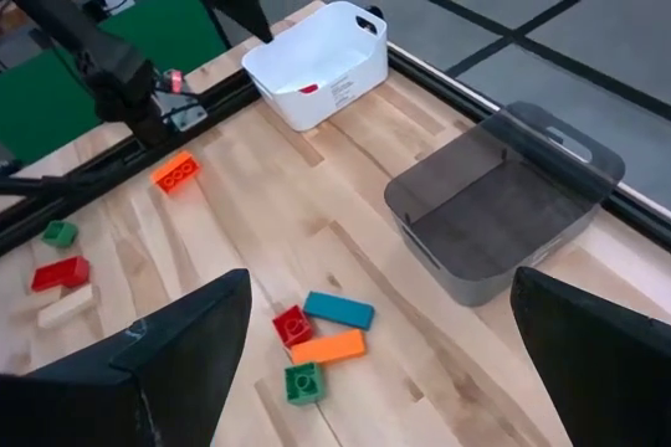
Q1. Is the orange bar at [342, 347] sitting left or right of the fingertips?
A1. left

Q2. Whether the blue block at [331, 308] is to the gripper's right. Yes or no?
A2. no

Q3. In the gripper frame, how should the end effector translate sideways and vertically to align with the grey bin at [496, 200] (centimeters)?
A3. 15 cm to the right / 8 cm down

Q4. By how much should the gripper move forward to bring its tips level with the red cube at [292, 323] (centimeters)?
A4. approx. 26 cm

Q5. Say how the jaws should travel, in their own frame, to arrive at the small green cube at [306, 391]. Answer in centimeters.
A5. 6 cm to the left / 23 cm down / 20 cm forward

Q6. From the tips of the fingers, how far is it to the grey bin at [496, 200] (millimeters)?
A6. approx. 391 mm

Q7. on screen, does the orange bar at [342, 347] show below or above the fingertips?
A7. below

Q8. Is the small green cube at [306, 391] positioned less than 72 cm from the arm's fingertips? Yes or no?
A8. yes

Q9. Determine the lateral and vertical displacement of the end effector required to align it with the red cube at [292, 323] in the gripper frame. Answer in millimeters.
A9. 74 mm to the left / 188 mm down

